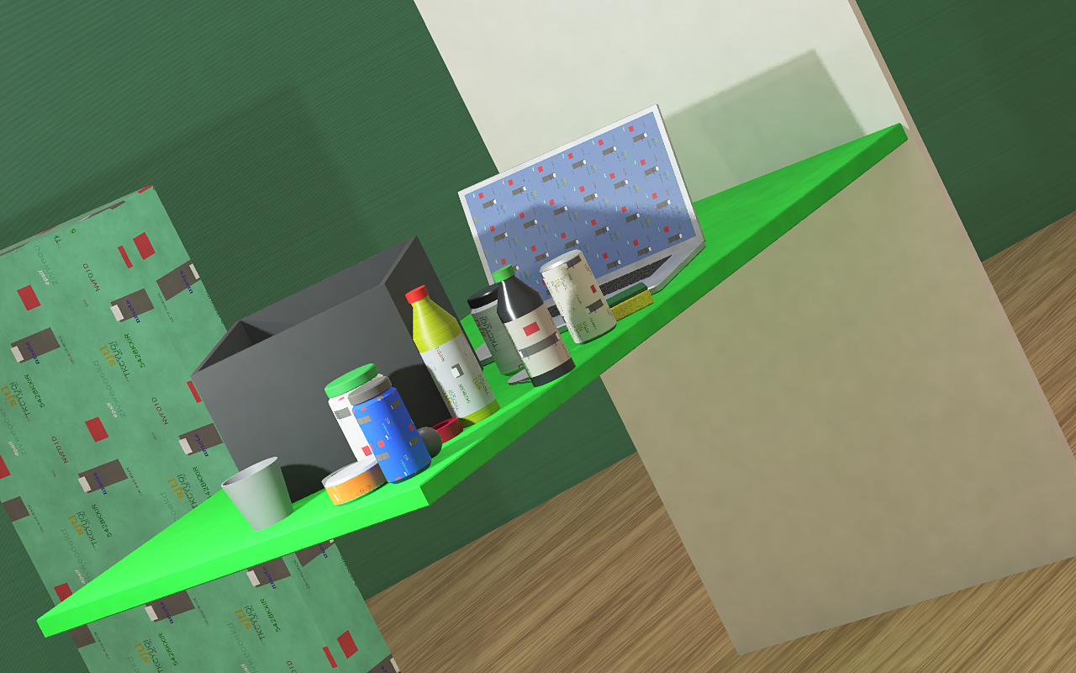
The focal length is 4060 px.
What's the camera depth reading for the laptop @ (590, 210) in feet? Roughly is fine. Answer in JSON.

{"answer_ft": 20}

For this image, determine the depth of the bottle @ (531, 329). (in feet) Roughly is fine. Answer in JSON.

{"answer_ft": 18}

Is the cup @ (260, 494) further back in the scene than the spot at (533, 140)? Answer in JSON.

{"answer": false}

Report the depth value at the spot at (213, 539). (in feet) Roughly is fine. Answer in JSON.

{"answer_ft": 18}

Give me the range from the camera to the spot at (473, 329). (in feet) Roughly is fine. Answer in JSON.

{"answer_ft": 21}

